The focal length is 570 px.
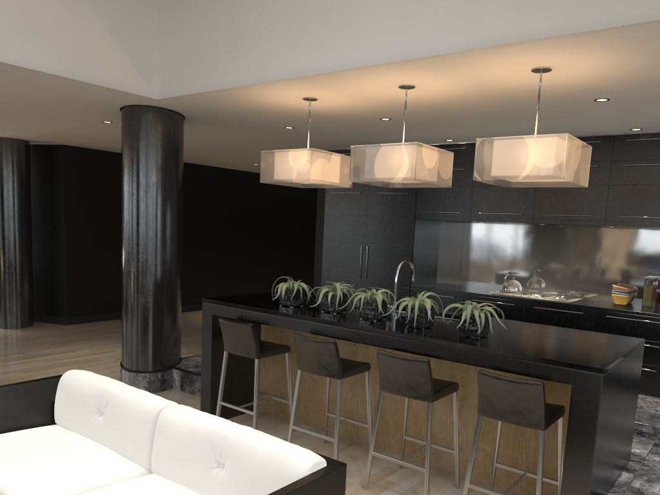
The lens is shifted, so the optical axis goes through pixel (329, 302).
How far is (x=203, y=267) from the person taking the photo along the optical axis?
10.9 m

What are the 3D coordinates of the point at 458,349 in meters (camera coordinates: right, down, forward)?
(0.76, 0.28, 3.37)

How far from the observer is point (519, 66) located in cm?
346

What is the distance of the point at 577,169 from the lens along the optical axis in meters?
3.42

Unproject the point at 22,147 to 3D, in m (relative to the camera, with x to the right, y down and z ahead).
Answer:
(-4.41, -2.22, 8.16)

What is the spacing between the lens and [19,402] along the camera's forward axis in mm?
3226

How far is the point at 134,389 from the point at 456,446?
6.90 ft

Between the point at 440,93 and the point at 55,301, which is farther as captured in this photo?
the point at 55,301

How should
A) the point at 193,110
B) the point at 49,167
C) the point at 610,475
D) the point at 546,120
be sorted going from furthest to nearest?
the point at 49,167
the point at 193,110
the point at 546,120
the point at 610,475

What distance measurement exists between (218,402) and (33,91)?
3080 millimetres

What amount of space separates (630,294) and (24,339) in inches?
296

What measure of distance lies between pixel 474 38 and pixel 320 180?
5.29 feet

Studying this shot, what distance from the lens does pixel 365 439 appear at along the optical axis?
14.9 ft

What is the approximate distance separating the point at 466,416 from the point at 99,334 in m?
6.05

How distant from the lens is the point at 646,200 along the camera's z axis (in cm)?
543

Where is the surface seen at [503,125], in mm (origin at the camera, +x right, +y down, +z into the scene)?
(1633, -1667, 5370)

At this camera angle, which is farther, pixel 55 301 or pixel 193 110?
pixel 55 301

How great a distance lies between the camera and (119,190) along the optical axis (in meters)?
9.29

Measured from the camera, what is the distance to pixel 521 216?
617 cm

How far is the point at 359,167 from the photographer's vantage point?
4058mm

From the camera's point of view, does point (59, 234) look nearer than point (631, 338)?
No

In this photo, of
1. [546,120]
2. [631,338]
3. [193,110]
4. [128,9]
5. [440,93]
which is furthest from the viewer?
[193,110]

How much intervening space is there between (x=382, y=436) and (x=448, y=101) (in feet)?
8.80
